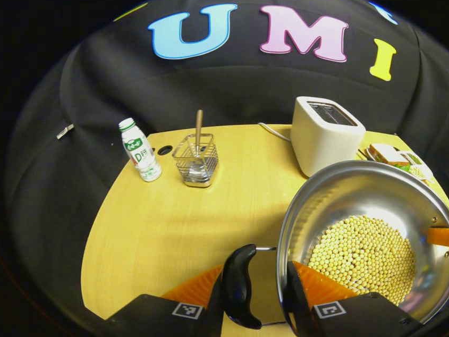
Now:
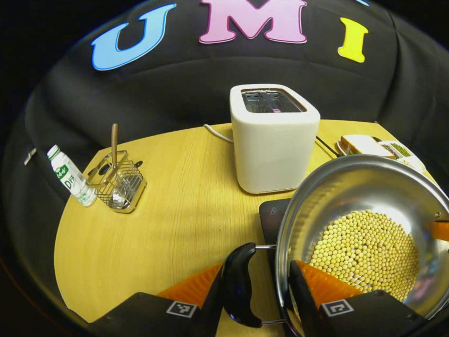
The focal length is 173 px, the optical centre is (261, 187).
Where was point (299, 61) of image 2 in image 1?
[338, 78]
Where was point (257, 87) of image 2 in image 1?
[316, 101]
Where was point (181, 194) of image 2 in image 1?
[255, 176]
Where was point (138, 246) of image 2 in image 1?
[217, 215]
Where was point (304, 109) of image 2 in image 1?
[354, 124]
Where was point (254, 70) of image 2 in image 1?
[302, 82]
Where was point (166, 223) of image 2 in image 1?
[244, 197]
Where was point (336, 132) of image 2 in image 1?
[365, 140]
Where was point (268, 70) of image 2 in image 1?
[314, 83]
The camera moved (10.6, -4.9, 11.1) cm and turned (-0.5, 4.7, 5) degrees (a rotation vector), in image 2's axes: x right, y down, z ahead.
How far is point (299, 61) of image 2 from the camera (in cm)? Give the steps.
Match in image 1: (338, 78)
Lens distortion: too large to triangulate
Depth: about 44.9 cm
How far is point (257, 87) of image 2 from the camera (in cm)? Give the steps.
Match in image 1: (316, 101)
Lens distortion: too large to triangulate
Depth: about 30.0 cm
